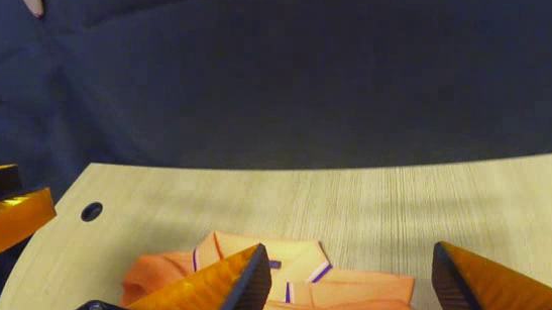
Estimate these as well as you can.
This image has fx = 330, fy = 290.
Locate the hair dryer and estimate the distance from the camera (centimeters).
I can't tell, because I don't see any hair dryer.
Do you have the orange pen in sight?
No.
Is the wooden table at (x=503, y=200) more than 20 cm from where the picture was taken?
Yes.
